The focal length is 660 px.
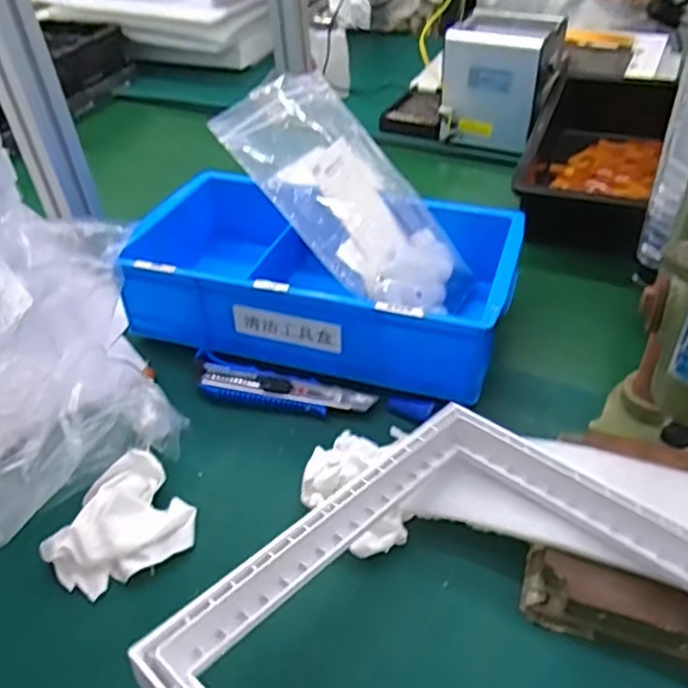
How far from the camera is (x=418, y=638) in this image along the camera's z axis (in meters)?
0.428

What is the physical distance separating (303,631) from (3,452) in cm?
28.8

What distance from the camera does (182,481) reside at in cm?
52.1

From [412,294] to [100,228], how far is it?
277mm

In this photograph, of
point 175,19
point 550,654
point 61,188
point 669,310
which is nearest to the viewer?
point 669,310

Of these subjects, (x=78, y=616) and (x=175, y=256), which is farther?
(x=175, y=256)

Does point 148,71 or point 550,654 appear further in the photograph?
point 148,71

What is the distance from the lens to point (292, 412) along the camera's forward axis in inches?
22.15

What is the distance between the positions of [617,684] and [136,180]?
1.134 metres

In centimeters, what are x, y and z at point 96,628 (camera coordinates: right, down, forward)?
(-16.9, 19.4, 45.4)

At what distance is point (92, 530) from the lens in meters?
0.475

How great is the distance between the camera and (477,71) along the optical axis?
81.1 cm

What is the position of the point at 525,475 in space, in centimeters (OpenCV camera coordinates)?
(12.3, 9.0, 45.1)

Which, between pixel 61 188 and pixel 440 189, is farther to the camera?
pixel 440 189

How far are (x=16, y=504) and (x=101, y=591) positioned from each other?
89 mm

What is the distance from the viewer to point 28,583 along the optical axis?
45.6 centimetres

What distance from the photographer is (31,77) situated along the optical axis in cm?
59.2

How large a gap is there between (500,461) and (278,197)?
0.277 metres

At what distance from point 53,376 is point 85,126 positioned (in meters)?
0.726

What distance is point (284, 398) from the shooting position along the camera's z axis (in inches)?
22.18

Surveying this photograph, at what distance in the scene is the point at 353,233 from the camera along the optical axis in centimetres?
58.9

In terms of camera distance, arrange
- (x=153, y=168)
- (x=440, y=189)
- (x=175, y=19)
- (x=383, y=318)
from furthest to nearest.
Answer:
(x=153, y=168) > (x=175, y=19) > (x=440, y=189) > (x=383, y=318)

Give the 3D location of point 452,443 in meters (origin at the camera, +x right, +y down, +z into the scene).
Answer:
(0.077, 0.071, 0.472)
